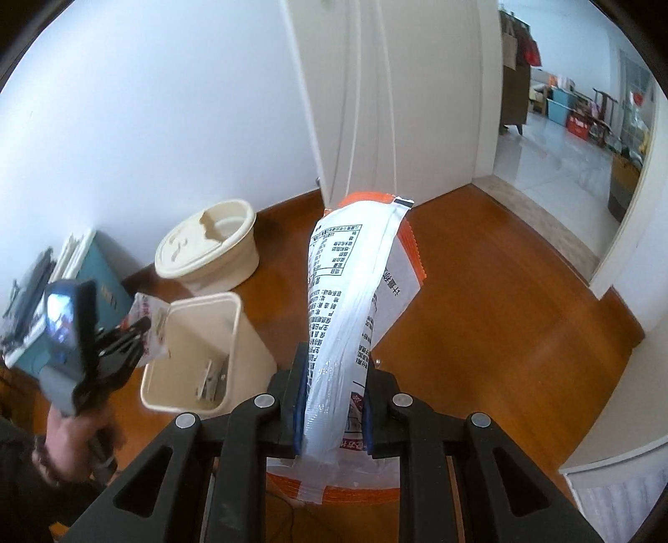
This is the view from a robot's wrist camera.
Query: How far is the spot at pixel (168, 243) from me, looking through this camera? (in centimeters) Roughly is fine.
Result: 73 centimeters.
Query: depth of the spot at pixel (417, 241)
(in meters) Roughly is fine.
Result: 0.83 meters.
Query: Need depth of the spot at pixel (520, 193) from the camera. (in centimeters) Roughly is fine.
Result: 95 centimeters.
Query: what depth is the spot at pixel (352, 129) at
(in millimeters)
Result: 605 millimeters.
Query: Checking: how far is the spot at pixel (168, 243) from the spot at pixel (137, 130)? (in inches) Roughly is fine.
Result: 16 inches.
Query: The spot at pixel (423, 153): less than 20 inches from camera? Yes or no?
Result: No.
